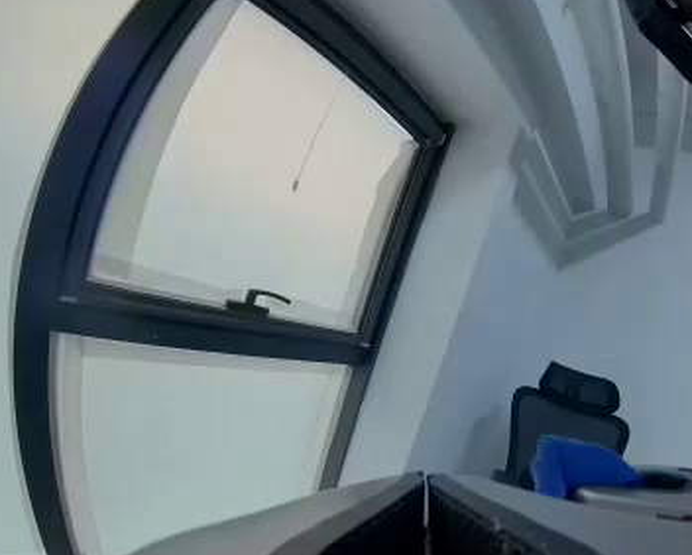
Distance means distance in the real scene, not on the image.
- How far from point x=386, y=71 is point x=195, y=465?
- Around 1262 mm.
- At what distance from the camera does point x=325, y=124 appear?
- 853 mm, roughly.
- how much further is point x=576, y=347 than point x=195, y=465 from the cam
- by 562 mm
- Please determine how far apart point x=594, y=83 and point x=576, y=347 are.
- Straight line: 1341 mm.
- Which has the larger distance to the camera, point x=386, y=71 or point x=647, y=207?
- point x=647, y=207
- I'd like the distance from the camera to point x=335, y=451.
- Looks like 1019 mm.
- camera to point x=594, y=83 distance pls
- Estimated at 712 mm.
